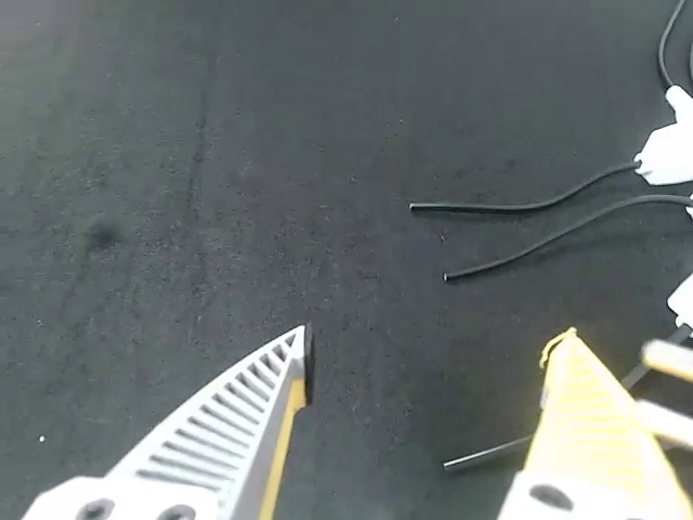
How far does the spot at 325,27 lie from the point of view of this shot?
38 centimeters

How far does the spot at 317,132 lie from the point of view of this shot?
32 centimeters

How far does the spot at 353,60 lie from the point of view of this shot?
36 centimeters

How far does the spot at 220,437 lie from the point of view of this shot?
9 centimeters

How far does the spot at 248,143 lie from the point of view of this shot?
31 centimeters

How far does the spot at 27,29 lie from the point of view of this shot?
38 centimeters

